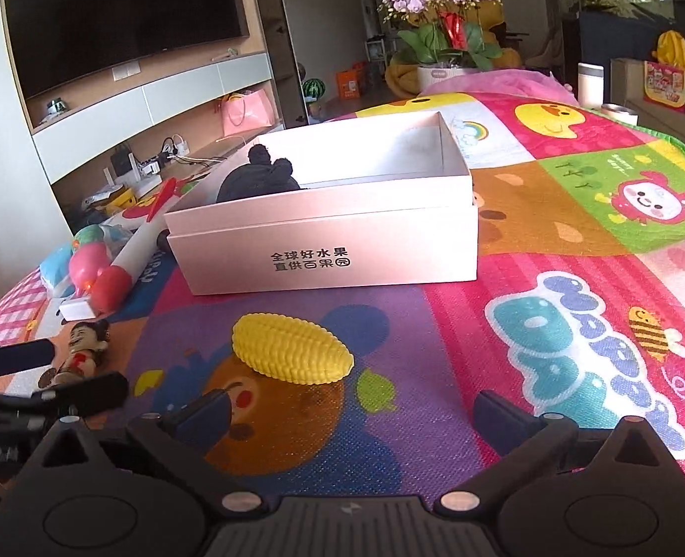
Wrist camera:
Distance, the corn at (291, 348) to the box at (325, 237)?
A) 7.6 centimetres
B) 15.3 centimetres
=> A
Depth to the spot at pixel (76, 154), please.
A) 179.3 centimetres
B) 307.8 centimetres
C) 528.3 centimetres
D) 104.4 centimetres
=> D
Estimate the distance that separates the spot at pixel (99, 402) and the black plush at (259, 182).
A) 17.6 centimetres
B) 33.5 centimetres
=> A
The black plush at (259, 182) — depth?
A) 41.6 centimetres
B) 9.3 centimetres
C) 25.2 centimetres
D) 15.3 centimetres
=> C
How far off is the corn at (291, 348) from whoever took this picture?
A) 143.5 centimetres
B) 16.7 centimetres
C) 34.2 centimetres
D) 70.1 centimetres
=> B
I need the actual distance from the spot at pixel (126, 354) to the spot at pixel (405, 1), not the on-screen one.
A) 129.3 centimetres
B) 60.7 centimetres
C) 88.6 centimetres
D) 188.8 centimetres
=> A
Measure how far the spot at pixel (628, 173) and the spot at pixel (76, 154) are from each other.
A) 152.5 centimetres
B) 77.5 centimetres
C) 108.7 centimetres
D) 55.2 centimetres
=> A
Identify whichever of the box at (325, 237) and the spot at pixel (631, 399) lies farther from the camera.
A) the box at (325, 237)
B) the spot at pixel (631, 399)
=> A
